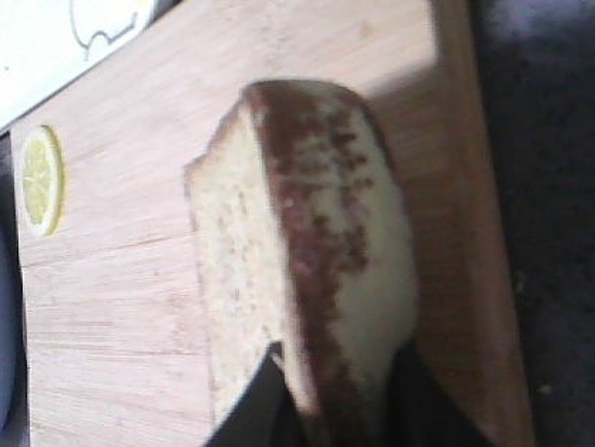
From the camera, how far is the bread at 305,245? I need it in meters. roughly 0.089 m
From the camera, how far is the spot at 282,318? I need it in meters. roughly 0.090 m
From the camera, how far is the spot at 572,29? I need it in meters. roughly 0.155 m
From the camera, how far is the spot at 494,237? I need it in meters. roughly 0.165 m
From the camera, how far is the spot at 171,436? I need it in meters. roughly 0.281 m
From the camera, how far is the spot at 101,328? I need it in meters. roughly 0.331 m
